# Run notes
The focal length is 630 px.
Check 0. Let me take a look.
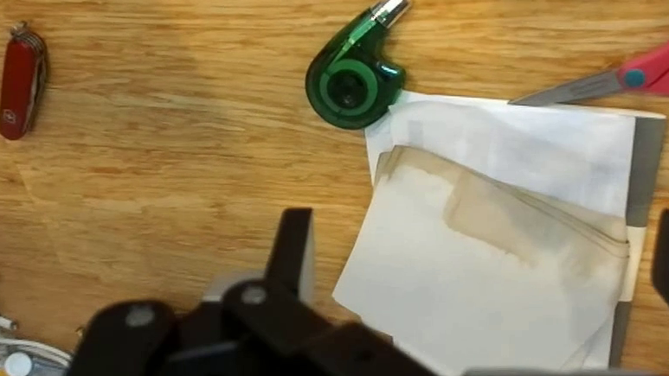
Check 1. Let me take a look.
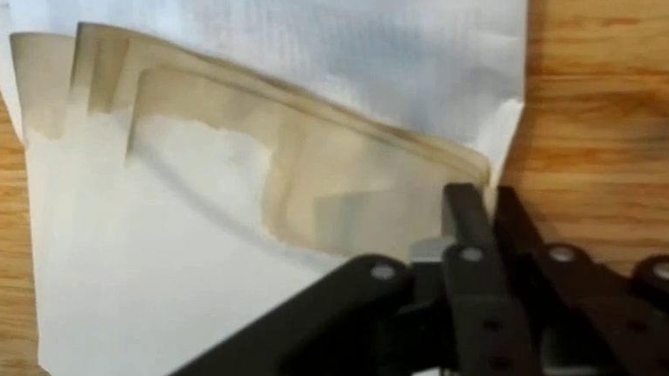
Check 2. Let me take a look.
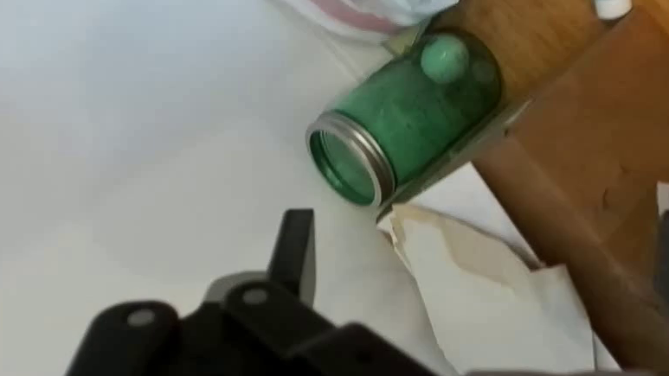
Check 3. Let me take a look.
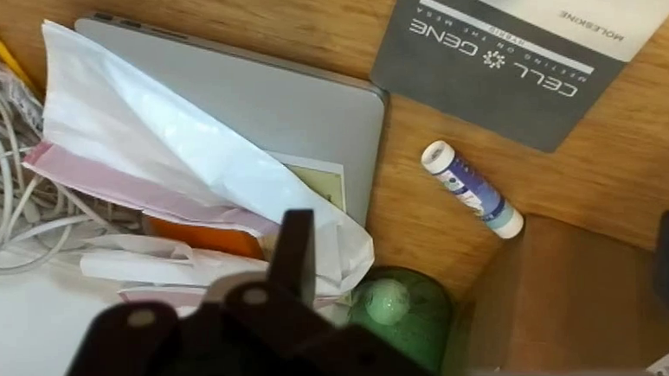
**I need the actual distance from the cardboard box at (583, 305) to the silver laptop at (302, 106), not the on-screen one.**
around 0.23 m

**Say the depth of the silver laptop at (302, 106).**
around 0.43 m

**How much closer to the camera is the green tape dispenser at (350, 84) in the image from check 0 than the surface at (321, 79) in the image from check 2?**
0.29 m

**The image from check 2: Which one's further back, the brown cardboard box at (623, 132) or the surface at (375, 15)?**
the surface at (375, 15)

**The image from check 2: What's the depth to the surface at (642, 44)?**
around 0.40 m

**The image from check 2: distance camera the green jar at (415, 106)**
around 0.53 m

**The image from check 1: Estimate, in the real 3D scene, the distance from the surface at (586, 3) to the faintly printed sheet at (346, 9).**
around 0.06 m

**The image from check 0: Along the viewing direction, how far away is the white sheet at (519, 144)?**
around 0.34 m

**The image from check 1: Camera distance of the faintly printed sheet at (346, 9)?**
around 0.15 m

